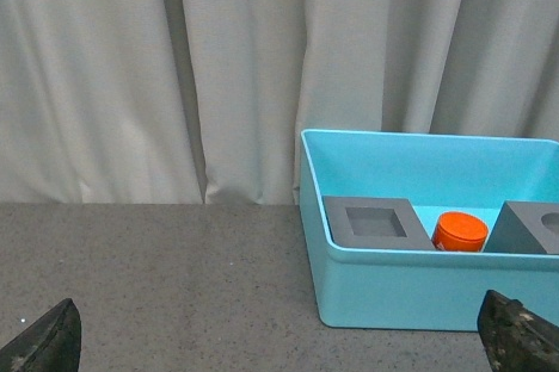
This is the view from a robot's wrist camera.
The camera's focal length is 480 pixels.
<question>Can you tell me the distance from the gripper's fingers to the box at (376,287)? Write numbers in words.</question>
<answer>thirty-four centimetres</answer>
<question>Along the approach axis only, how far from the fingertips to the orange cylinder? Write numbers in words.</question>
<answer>thirty-three centimetres</answer>
